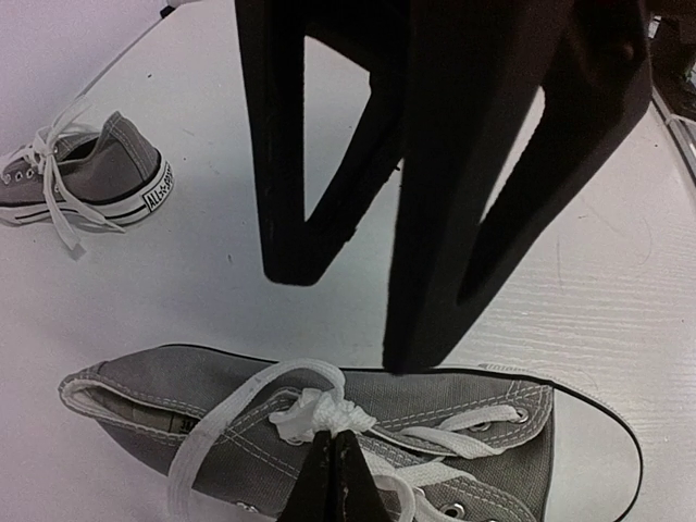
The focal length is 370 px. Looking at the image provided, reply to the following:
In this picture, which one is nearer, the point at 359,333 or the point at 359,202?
the point at 359,202

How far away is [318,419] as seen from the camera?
0.373 feet

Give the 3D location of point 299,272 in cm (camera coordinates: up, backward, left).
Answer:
(-0.4, -8.8, 0.9)

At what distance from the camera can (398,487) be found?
0.105 m

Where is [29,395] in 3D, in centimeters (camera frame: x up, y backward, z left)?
(-9.8, -18.3, 21.5)

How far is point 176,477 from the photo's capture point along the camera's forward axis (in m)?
0.112

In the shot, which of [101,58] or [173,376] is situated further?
[101,58]

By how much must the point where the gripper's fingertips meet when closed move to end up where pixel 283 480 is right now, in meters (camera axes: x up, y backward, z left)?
(-0.028, -0.020, 0.020)

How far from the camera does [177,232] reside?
0.792ft

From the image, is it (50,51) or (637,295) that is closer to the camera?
(637,295)

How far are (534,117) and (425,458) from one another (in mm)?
283

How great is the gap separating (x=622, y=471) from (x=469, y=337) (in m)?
0.105

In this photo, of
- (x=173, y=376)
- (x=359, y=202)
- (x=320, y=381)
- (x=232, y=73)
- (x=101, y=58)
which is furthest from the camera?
(x=101, y=58)

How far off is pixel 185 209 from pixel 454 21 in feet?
0.818

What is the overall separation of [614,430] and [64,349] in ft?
1.041

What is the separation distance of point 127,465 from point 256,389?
0.120 m

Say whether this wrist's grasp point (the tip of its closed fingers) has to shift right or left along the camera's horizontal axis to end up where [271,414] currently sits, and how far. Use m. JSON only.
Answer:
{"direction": "left", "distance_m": 0.024}

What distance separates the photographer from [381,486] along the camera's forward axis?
0.348ft

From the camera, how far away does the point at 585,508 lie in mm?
98

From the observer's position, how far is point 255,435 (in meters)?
0.118

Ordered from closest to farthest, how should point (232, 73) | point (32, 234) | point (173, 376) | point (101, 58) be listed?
1. point (173, 376)
2. point (32, 234)
3. point (232, 73)
4. point (101, 58)

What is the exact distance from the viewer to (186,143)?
0.959ft

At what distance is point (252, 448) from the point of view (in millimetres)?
117

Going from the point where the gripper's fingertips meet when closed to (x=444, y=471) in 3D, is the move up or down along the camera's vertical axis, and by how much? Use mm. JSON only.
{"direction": "down", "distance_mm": 23}

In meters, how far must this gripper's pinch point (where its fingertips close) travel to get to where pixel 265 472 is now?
0.042

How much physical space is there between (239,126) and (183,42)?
24.8 cm

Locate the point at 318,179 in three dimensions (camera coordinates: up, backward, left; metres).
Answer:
(0.051, -0.252, 0.014)
